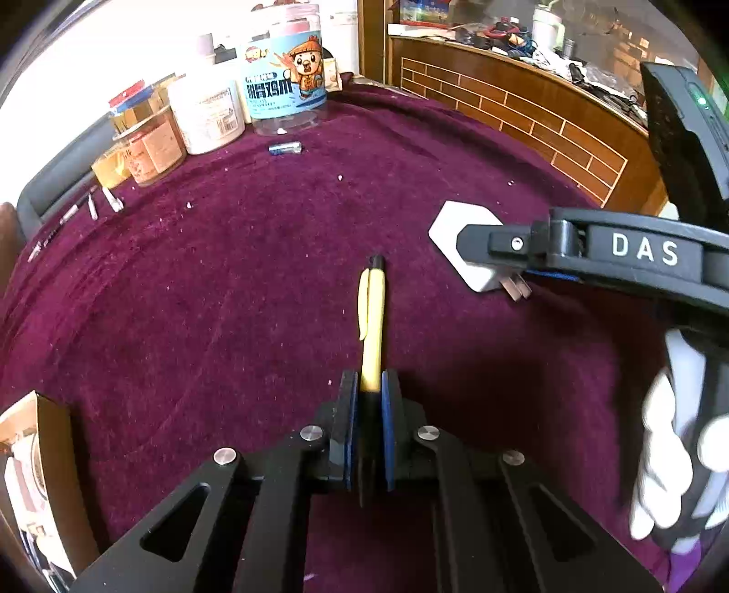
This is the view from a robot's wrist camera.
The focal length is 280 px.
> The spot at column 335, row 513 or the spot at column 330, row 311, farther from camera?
the spot at column 330, row 311
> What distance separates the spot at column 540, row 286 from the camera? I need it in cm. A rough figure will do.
16 cm
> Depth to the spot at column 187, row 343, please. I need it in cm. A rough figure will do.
14 cm
